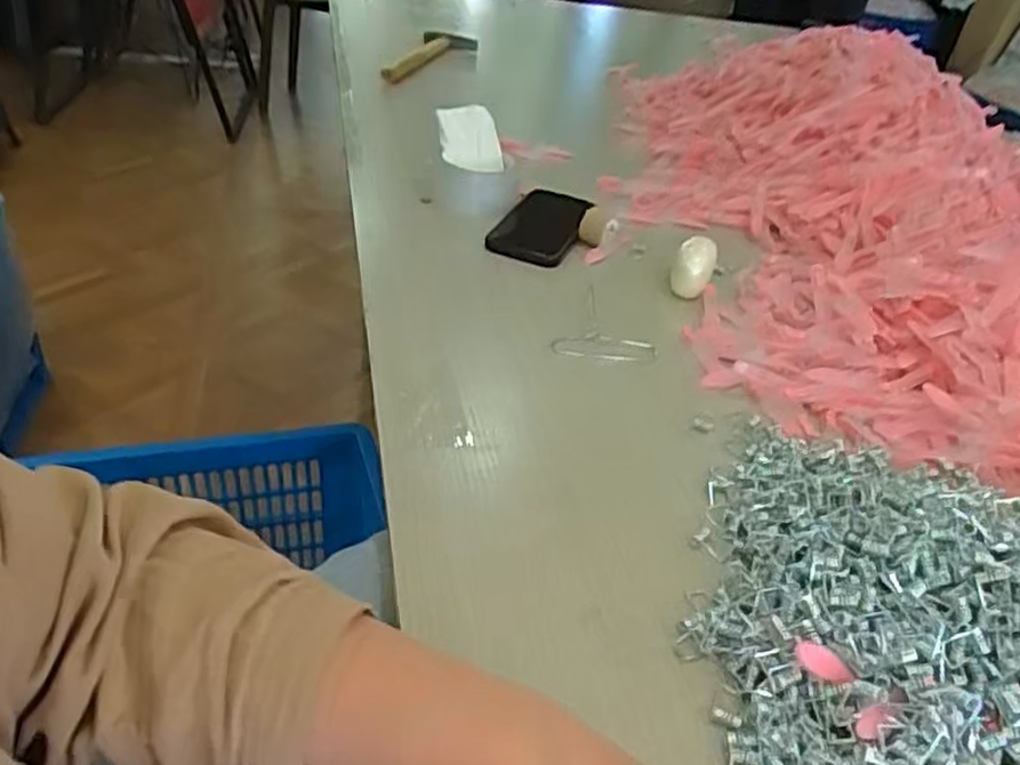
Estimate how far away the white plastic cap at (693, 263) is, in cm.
70.6
